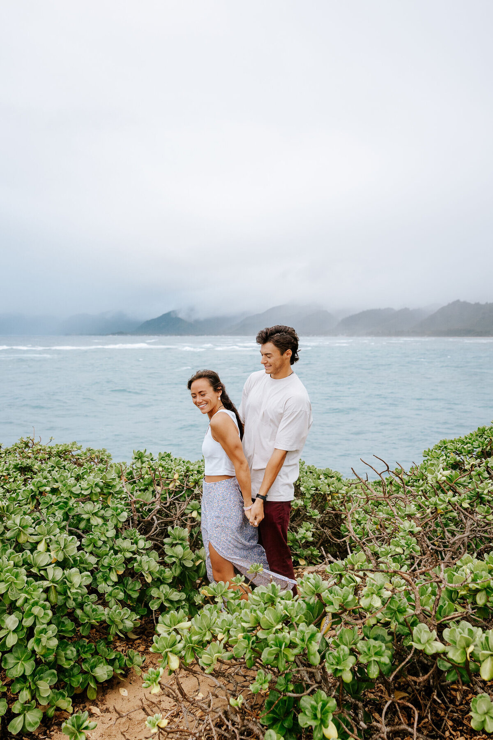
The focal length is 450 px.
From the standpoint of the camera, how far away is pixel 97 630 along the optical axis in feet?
11.1

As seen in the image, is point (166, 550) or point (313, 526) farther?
point (313, 526)

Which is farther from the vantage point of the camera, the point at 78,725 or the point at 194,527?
the point at 194,527

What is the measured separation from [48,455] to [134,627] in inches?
141

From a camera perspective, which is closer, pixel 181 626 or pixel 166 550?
pixel 181 626

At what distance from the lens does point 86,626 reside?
2672 millimetres

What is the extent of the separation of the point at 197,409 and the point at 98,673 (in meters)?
27.8

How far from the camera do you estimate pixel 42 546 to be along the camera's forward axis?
2.70 metres

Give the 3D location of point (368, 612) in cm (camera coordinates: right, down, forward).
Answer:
(51, 100, 186)

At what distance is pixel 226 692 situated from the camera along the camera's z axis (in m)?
1.99

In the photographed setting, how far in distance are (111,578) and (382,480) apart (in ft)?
7.22

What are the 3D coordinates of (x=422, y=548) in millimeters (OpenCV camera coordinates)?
(1266, 1279, 3209)

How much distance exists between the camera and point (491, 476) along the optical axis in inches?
167

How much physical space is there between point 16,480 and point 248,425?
2.72 metres

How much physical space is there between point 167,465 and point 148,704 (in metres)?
2.11

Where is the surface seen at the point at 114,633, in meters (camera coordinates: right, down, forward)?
(-0.84, 1.68, 2.85)

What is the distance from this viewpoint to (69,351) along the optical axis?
76.2m

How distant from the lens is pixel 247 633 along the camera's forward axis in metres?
1.83

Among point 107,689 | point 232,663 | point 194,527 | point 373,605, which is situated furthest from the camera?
point 194,527

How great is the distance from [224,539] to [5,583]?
1.48 metres

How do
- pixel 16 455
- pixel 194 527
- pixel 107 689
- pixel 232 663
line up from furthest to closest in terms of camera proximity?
pixel 16 455
pixel 194 527
pixel 107 689
pixel 232 663

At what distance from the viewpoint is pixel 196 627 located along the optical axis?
1996 mm

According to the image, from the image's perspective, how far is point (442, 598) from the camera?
6.23 ft
